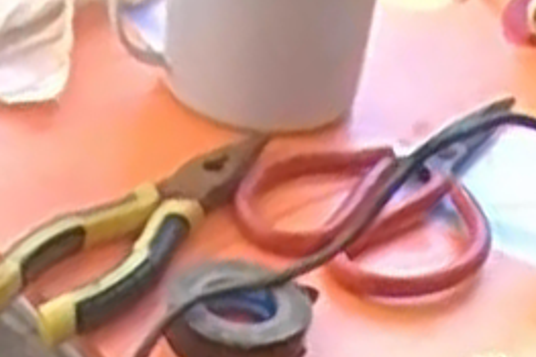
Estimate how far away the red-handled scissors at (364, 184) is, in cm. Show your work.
Edge pixels: (237, 225), (490, 225)
Physical span across the line of sight ≈ 11.2 cm
Span in the image = 490 - 237 = 253 px
Focal length ≈ 1490 px
Depth = focal length * physical span / span in the image = 1490 * 11.2 / 253 = 66.0 cm
